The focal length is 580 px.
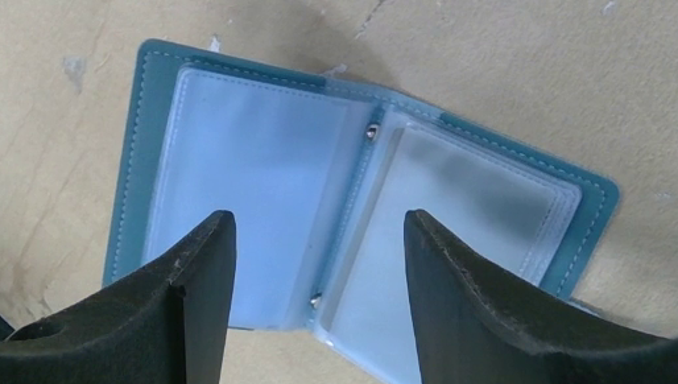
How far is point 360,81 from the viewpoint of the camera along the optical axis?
7.76 inches

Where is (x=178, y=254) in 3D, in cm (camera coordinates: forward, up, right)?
(11.0, -1.2, -3.1)

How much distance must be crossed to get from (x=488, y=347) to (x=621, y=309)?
12.3 cm

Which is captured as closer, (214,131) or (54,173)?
(214,131)

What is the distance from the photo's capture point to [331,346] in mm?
222

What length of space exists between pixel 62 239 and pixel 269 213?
16.3 cm

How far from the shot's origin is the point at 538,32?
167 millimetres

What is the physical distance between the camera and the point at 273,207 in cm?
19.5

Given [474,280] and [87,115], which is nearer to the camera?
[474,280]

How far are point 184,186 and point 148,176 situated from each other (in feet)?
0.04

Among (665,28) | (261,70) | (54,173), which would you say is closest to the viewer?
(665,28)

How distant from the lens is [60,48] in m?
0.26

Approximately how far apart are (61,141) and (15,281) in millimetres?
108

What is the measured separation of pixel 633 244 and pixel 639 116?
1.50 inches

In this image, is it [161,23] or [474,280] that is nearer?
[474,280]

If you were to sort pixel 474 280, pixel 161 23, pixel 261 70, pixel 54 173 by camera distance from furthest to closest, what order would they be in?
pixel 54 173
pixel 161 23
pixel 261 70
pixel 474 280

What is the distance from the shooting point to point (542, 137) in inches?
6.89

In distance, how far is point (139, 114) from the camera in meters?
0.17

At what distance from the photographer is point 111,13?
0.24 meters

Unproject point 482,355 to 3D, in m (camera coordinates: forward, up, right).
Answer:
(0.079, -0.022, 0.019)

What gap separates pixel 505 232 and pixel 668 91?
60 mm

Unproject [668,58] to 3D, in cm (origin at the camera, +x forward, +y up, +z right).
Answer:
(15.4, 3.6, 8.9)

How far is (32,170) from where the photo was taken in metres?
0.30
